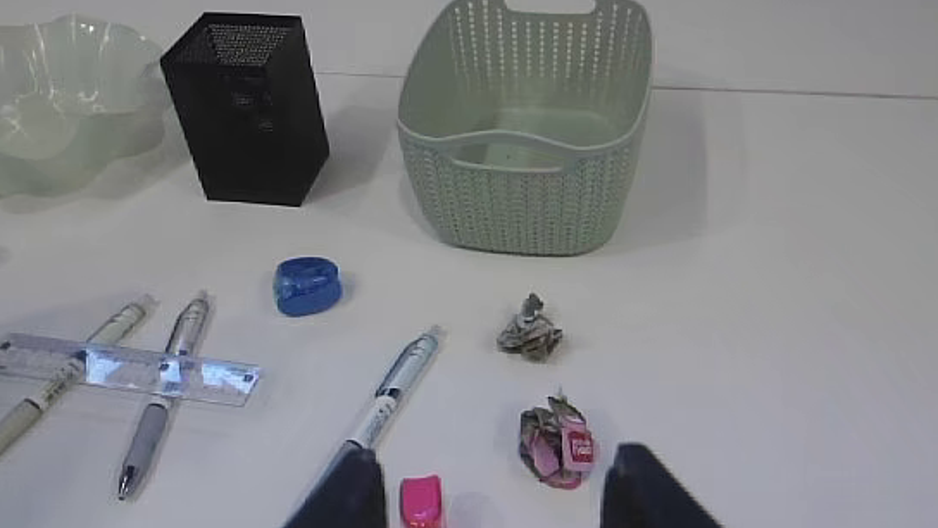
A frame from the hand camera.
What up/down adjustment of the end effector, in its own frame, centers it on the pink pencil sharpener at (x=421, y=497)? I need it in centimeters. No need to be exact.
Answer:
down 16 centimeters
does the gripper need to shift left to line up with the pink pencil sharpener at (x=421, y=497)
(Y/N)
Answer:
Y
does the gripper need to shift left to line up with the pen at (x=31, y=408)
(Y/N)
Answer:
Y
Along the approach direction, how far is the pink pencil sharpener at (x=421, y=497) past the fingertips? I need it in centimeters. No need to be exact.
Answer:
about 21 centimeters
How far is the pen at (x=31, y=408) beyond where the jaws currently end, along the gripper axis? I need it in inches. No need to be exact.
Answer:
about 12 inches
